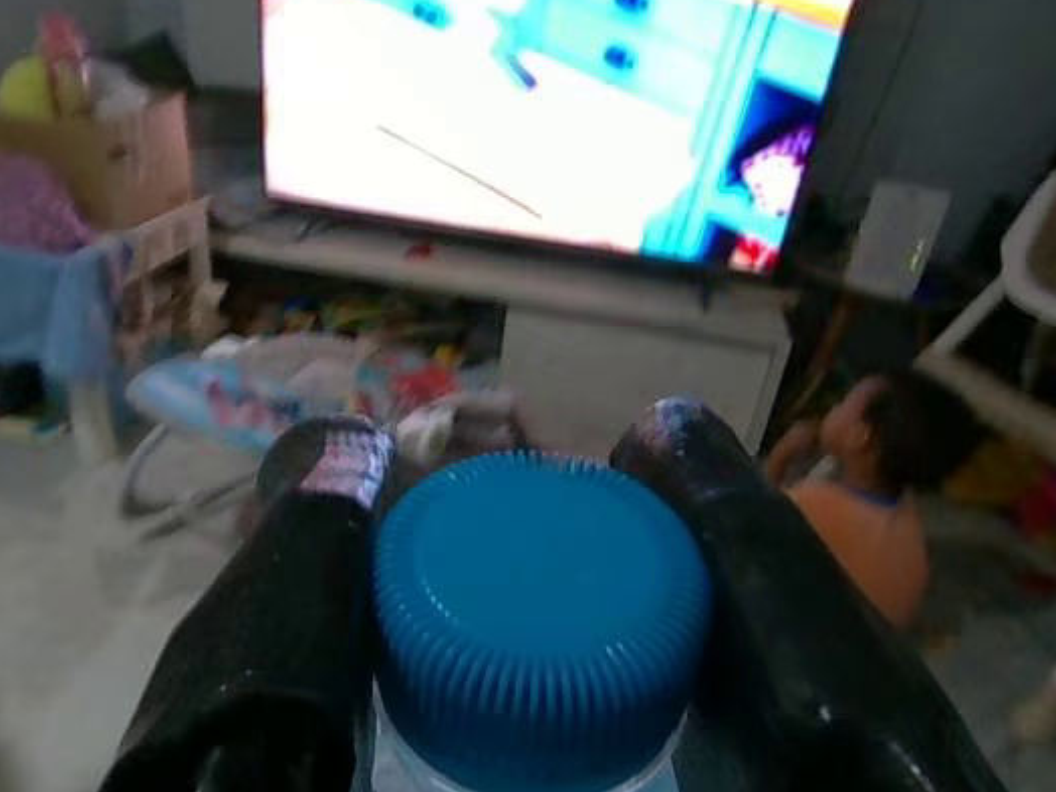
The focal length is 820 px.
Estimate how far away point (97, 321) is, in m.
1.351
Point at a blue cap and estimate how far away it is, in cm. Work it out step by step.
Position in the image: (541, 589)
Edge pixels: (379, 628), (706, 628)
Size in pixels = 706 - 379 = 327 px
Actual size ≈ 2.6 cm
Distance from the camera = focal length × actual size / size in pixels = 820 × 2.6 / 327 = 6.5 cm
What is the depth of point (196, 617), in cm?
6.8
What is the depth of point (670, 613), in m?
0.065
